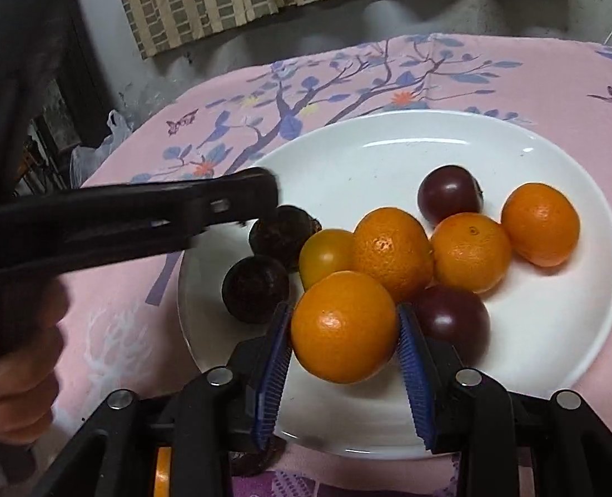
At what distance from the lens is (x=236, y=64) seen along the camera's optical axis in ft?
3.465

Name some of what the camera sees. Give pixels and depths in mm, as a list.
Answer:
- orange (343, 326): 103 mm
- dark fruit (254, 462): 130 mm
- white plate (555, 347): 116 mm

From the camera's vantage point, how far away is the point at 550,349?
4.64 inches

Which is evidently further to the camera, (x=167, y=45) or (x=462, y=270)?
(x=167, y=45)

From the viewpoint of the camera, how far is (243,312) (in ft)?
0.583

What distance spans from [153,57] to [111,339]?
1.328 meters

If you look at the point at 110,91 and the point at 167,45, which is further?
the point at 110,91

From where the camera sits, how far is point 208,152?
38.5 centimetres

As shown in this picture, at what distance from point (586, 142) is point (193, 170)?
0.397 m

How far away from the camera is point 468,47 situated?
40.7 cm

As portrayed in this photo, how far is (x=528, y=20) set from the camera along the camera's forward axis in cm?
63.4

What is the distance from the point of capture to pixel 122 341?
22.1 centimetres

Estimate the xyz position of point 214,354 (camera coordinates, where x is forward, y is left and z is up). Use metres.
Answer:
(0.157, 0.045, -0.052)

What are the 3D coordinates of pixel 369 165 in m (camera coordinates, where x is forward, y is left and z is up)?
(0.260, -0.049, 0.065)

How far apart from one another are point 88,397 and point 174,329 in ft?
0.300

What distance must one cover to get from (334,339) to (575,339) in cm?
10.4

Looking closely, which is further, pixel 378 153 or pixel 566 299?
pixel 378 153

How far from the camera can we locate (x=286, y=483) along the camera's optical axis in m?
0.129
